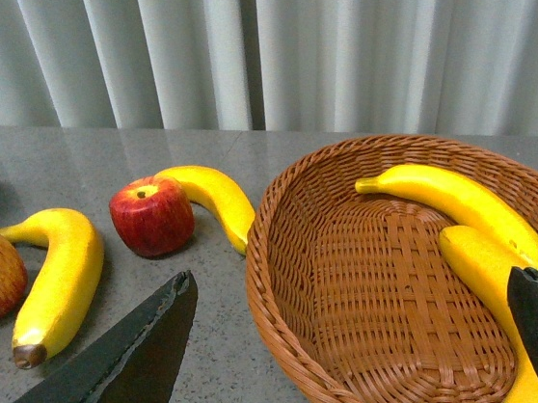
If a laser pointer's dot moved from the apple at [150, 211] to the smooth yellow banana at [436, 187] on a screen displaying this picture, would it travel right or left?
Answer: right
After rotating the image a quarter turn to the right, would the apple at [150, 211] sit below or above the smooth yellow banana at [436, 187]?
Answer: above
